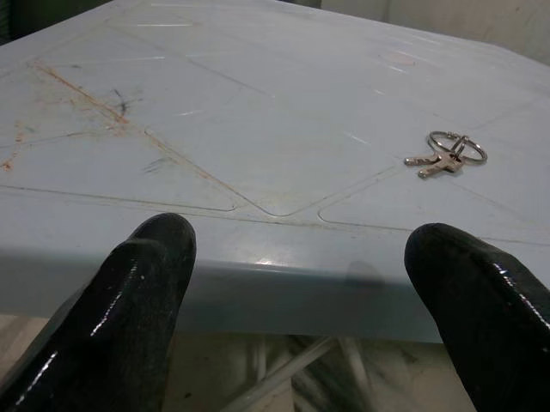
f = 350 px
I'd like the distance from the camera to the point at 59,203. Answer in cm. No need to be exact.
14 cm
depth of the point at 394,117
Answer in cm. No need to be exact.
28 cm
Compute the depth of the point at 342,391 in camera coordinates. Answer in cm. No need to be exact.
79 cm
how far between the point at 394,117 and the point at 59,203
Answer in cm. No need to be exact.
24 cm
If you measured straight from the point at 402,166 to the point at 336,379 with a ruler, what would you get? Answer in cm. No need to be exact.
73 cm
Is the point at 336,379 more remote from the camera than the point at 406,184? Return a boolean.
true
